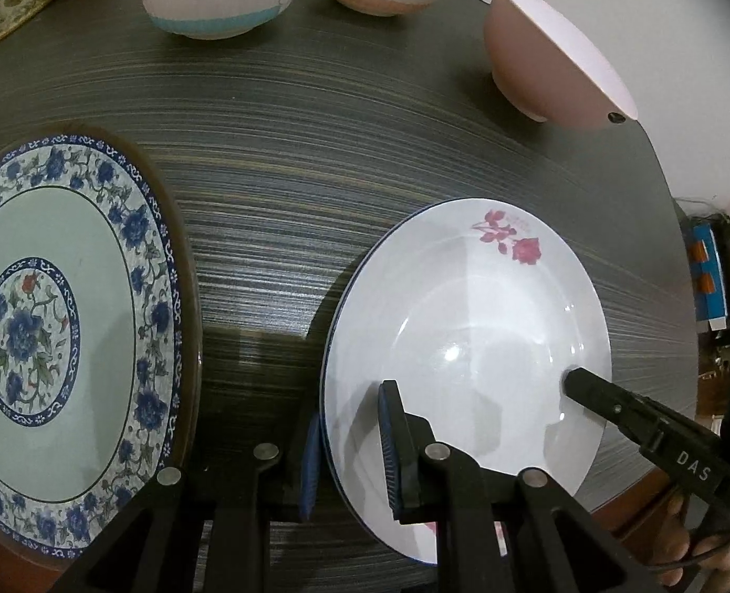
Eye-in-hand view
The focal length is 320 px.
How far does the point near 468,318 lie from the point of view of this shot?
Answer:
135 mm
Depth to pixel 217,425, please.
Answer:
96 mm
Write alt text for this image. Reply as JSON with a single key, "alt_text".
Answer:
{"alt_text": "Black gripper jaws at the edge of a white floral plate on a dark streaked table, with other dishes around it."}
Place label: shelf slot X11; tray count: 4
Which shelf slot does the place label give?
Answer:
X11
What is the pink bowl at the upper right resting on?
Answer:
The dark tabletop
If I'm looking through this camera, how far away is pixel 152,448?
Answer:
79 mm
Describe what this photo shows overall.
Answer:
A dark, streaky tabletop is seen from above, with black gripper jaws reaching in from the bottom edge. A white dish with a pink flower design sits near the jaws, and a larger blue-and-white floral piece is partly in view on the left. Parts of a few bowls, one of them pink, show along the top.
